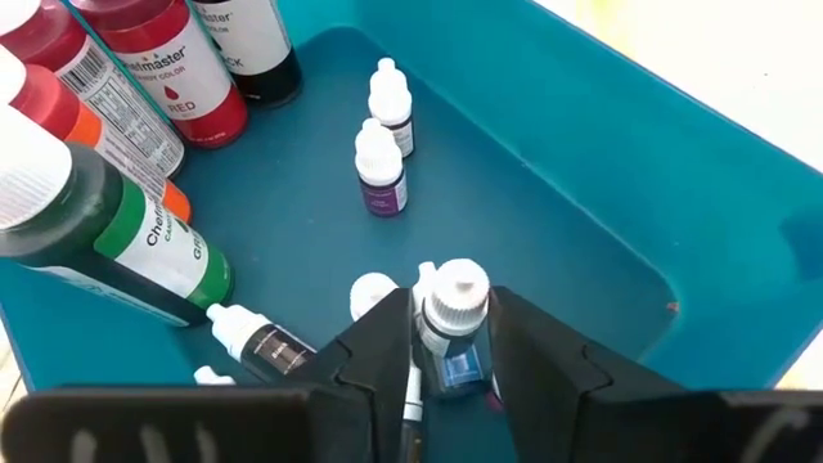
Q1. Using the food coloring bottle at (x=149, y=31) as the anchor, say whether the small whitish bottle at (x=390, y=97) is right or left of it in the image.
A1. Right

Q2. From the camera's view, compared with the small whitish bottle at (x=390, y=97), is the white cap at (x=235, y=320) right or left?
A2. Left

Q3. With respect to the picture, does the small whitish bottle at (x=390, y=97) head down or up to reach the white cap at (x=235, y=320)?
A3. Down

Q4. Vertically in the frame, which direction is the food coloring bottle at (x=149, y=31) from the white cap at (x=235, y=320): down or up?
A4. Up

